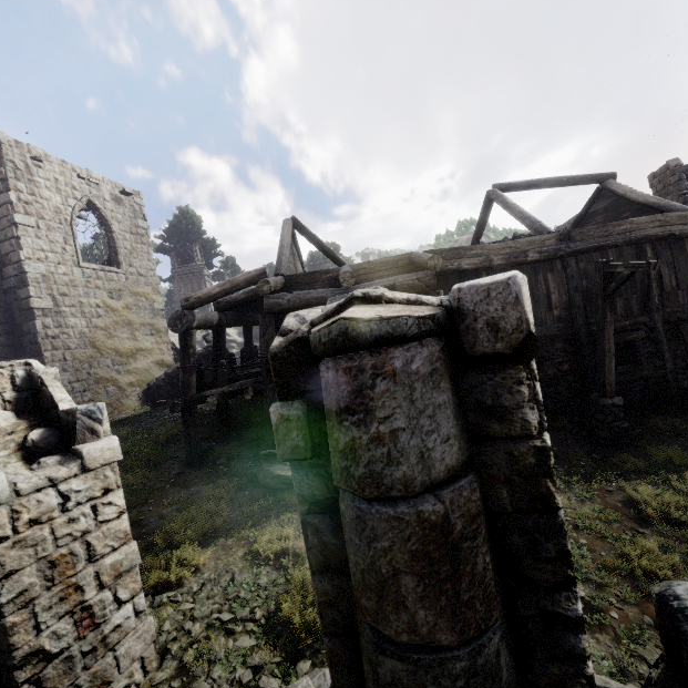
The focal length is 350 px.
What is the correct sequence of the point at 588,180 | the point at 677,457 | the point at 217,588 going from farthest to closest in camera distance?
the point at 588,180 → the point at 677,457 → the point at 217,588

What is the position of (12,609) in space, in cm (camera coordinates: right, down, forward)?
(-309, 248, 331)

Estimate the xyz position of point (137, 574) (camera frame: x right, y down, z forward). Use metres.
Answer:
(-2.56, 2.87, 4.40)

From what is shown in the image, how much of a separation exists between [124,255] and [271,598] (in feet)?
54.4

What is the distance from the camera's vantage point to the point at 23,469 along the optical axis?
4.00 meters

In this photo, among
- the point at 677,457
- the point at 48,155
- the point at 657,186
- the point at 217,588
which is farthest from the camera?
the point at 657,186

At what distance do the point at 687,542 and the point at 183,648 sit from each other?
8.08m

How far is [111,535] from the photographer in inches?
166

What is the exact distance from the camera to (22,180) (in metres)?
13.1

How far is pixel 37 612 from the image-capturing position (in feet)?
11.4

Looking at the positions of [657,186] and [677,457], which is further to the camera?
[657,186]

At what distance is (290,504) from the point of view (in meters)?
7.50

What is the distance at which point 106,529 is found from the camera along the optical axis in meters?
4.17

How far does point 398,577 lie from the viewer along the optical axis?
4.67 feet

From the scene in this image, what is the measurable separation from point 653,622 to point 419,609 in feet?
18.3

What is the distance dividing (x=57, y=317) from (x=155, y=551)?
433 inches

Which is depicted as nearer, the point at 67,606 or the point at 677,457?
the point at 67,606

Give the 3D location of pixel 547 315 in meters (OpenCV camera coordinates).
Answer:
(6.52, -0.91, 11.29)

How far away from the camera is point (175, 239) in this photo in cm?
4378

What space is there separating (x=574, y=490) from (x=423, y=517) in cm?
806

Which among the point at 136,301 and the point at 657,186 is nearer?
the point at 136,301

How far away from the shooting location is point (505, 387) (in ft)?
4.99

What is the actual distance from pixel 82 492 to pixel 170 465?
252 inches
